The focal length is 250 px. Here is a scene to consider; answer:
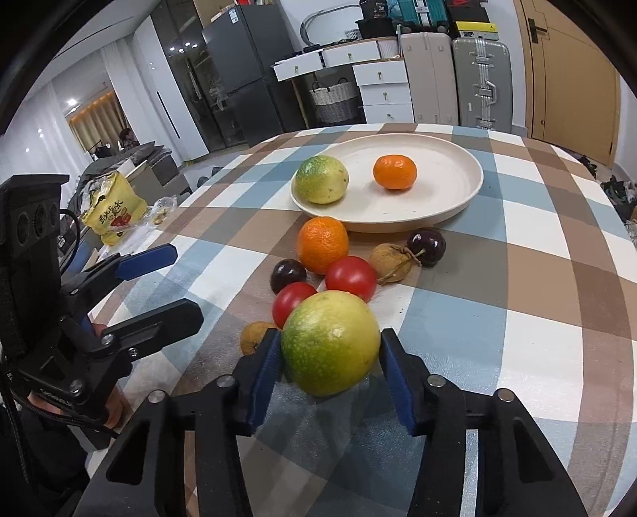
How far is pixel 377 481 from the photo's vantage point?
3.69 inches

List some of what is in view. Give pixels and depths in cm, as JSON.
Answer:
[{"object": "green-yellow fruit", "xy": [330, 342], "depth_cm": 10.5}]

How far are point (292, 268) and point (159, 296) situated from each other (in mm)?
192

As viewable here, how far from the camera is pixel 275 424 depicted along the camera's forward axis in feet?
0.420

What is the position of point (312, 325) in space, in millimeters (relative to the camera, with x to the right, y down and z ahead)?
(-8, 23, 109)

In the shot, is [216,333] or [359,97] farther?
[359,97]

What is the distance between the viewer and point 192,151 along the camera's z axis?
9.406ft

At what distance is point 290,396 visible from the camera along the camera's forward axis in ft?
0.457

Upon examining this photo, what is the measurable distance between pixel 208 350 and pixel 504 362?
0.215 m

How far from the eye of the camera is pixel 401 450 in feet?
0.337

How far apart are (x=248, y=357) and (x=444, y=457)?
0.269 ft

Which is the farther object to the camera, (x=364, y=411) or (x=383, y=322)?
(x=383, y=322)

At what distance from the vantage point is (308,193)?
238 mm

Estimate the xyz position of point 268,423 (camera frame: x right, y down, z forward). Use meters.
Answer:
(-0.039, 0.093, 0.129)

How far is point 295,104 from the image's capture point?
1.851 meters

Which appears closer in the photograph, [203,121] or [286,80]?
[286,80]

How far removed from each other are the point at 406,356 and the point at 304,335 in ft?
0.151

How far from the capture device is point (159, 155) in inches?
54.73
